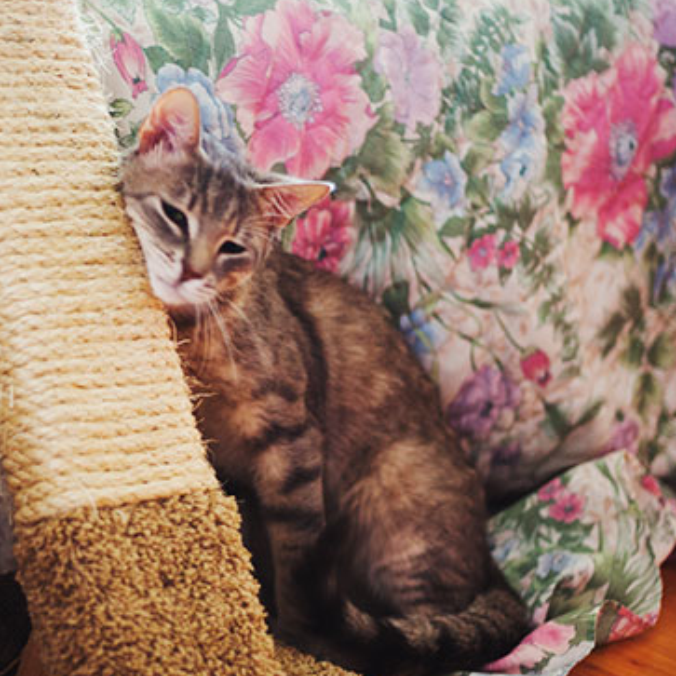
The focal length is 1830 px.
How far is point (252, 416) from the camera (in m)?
0.941
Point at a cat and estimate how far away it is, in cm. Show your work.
Pixel: (317, 423)
Edge pixels: (155, 105), (446, 669)
Size in the image = sqrt((446 - 155)^2 + (669 - 105)^2) = 635 px
True size: about 33.3 cm
Distance = focal length * true size / size in the image = 1830 * 33.3 / 635 = 96.0 cm
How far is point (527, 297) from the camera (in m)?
1.095
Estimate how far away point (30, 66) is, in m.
0.897
